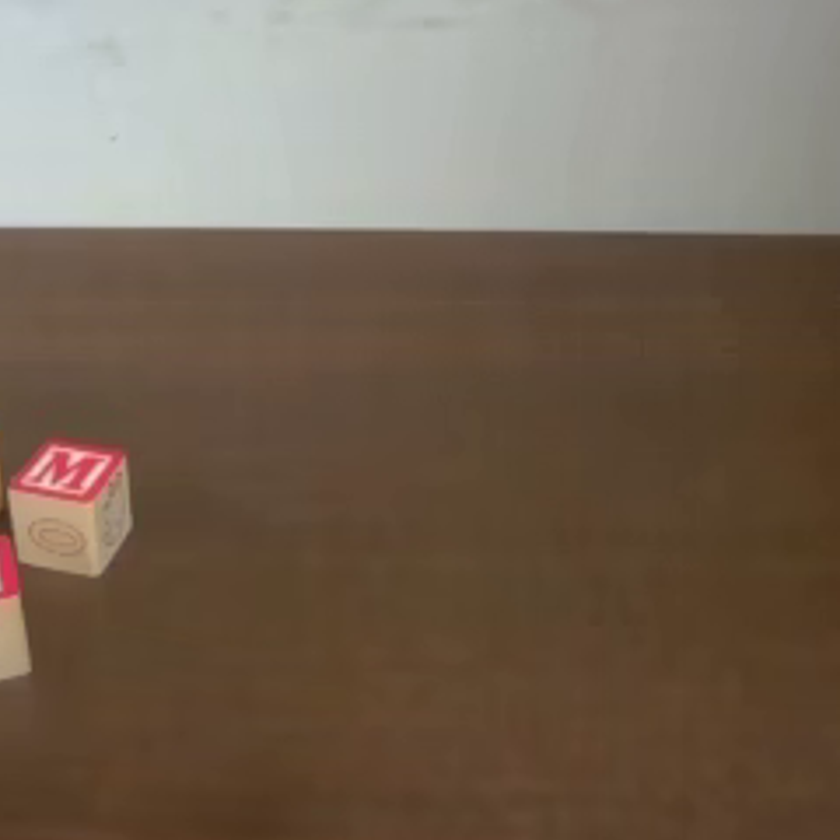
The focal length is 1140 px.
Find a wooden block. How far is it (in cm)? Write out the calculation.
Position in the image: (75, 488)
Opposite edges: (71, 446), (71, 568)
Size in pixels = 568 - 446 = 122 px
True size ≈ 4.0 cm
Distance = focal length × true size / size in pixels = 1140 × 4.0 / 122 = 37.4 cm
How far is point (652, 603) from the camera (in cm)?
36.5
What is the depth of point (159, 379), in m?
0.489
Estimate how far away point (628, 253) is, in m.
0.609
